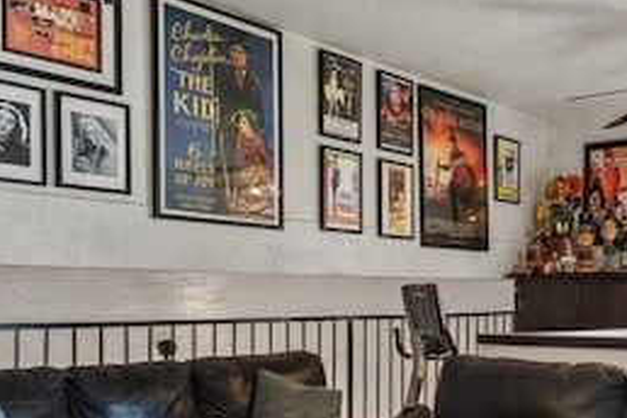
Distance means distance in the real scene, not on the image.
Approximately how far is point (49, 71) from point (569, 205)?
414 centimetres

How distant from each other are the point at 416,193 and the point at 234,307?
4.91 ft

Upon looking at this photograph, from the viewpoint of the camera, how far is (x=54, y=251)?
3631 millimetres

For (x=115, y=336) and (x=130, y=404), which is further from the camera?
(x=115, y=336)

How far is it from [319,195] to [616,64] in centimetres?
213

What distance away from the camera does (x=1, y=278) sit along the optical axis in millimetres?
4163

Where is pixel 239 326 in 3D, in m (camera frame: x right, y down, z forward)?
(-0.46, 0.77, 4.90)

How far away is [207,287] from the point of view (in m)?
4.90

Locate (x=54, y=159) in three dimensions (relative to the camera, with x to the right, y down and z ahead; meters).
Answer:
(-1.15, -0.20, 3.66)

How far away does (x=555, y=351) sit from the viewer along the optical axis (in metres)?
3.19

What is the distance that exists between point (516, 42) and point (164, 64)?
6.70 feet

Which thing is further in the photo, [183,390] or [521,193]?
[521,193]

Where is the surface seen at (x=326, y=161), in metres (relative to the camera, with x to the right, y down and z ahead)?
(0.10, -0.28, 4.77)

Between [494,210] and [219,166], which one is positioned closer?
[219,166]

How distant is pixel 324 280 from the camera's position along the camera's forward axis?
17.6ft

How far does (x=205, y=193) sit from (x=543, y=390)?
2207 mm

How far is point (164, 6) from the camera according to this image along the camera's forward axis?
406cm

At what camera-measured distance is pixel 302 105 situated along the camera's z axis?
468 centimetres

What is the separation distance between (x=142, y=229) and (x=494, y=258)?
316 cm

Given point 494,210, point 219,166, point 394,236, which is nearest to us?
point 219,166

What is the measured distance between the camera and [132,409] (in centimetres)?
326

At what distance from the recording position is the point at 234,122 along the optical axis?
431cm

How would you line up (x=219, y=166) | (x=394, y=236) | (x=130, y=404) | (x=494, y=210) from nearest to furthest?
(x=130, y=404)
(x=219, y=166)
(x=394, y=236)
(x=494, y=210)
